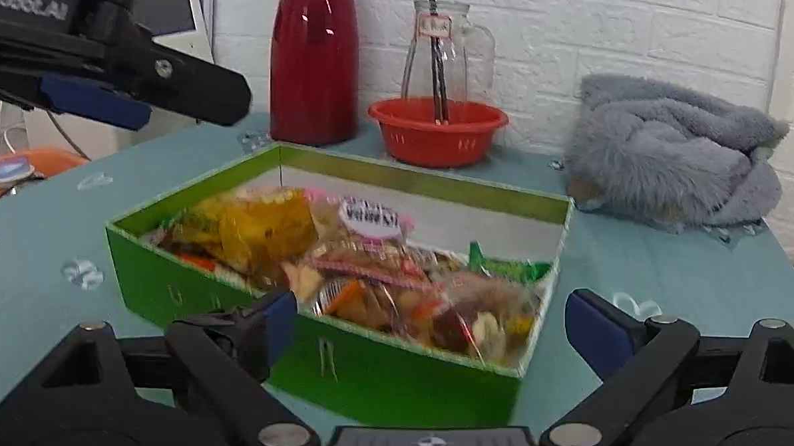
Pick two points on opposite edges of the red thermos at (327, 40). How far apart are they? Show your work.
True span ≈ 12.7 cm
Edge pixels: (271, 39), (359, 41)
Apparent span = √((359 - 271)² + (41 - 39)²) = 88 px
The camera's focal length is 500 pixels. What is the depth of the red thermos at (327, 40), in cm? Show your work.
Depth = focal length × true span / apparent span = 500 × 12.7 / 88 = 72.2 cm
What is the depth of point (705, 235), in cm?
48.0
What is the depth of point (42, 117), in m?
0.780
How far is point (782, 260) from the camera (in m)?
0.424
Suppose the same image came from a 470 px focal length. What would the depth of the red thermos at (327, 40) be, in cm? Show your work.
Depth = focal length × true span / apparent span = 470 × 12.7 / 88 = 67.8 cm
